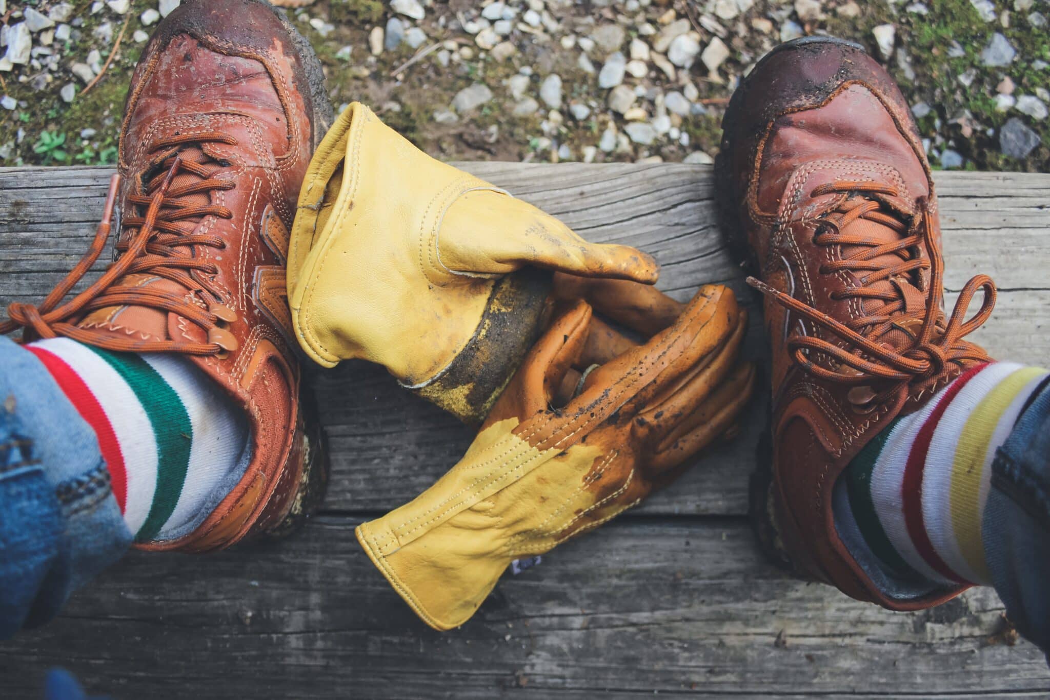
Give the depth of the dirty work glove @ <565, 454> relative to the camera. [millimeters] Digits only.
387
Give the depth of the striped sock @ <155, 433> relative to the camera. [millimeters] Digits only.
352
Give the depth of the brown leather hiking boot @ <839, 284> relative to the camera. [millimeters] Digits only.
411
Give the depth of the surface at <767, 536> relative to the camera. [millimeters] Digits only.
434
Give the depth of the surface at <1024, 540> relative to the camera. [millimeters] Digits only.
281
Give the depth of the surface at <876, 90> relative to the camera. [millimeters] Digits only.
459
What is the depth value of the surface at <865, 519>? [millimeters] Digits only.
373
